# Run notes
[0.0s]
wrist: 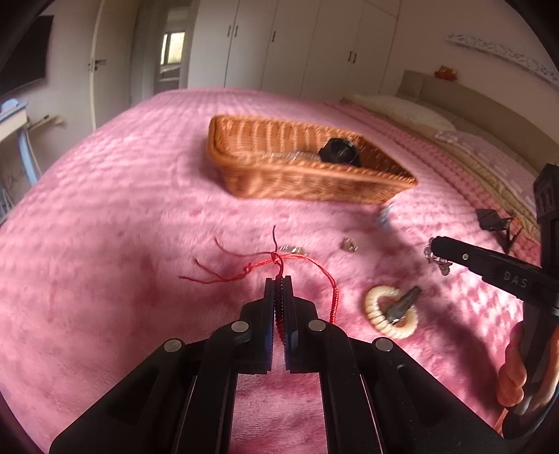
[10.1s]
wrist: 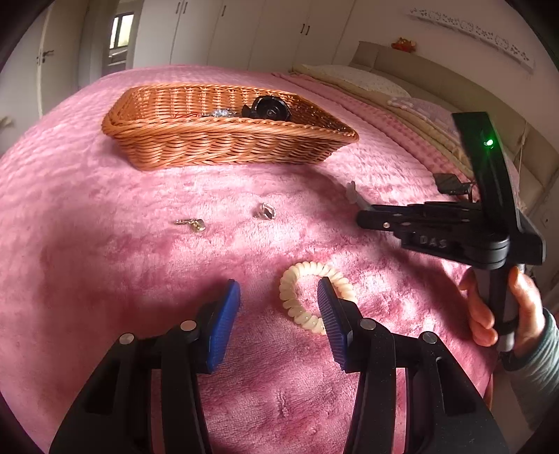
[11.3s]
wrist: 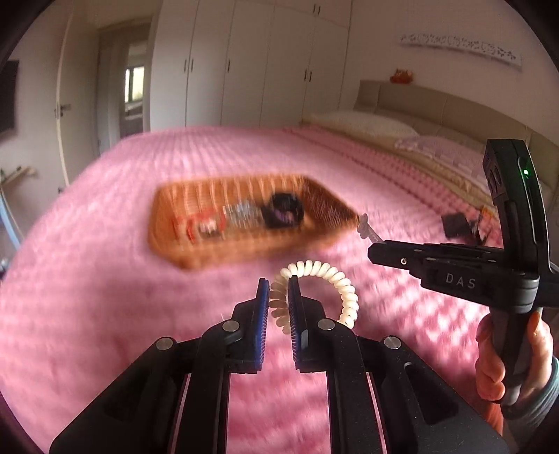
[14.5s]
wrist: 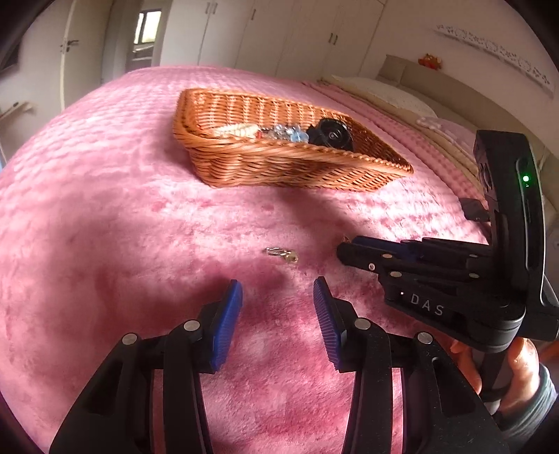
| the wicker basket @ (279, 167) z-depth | 0.19 m |
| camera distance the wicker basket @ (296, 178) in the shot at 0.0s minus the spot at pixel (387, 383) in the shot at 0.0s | 0.18 m |
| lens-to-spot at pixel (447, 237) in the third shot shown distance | 0.43 m |
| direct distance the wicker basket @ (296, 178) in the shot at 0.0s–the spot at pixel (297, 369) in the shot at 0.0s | 0.19 m |
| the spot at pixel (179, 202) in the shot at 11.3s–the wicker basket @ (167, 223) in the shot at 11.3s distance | 0.08 m |
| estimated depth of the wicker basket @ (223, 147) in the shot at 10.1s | 0.19 m |
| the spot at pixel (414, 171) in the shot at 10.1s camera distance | 0.44 m |
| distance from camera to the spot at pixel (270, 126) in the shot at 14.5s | 0.31 m |
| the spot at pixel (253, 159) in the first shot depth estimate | 0.19 m |
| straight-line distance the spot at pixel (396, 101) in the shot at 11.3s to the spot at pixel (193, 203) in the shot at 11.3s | 1.81 m |
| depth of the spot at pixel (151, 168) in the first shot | 0.26 m |
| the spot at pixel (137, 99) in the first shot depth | 2.56 m |
